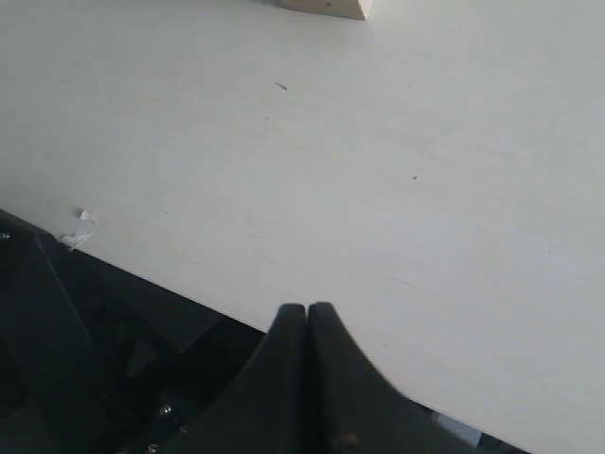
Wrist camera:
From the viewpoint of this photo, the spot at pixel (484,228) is 35.9 centimetres away.
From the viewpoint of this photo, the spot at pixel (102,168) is 49.5 centimetres away.
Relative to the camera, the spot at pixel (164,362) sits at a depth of 45.7 centimetres.
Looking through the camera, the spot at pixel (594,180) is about 33.7 centimetres away.
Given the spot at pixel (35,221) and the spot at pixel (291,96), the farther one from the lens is the spot at pixel (35,221).
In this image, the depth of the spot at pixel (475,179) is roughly 36.4 centimetres.
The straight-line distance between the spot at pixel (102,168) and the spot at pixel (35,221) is 10.3 centimetres.
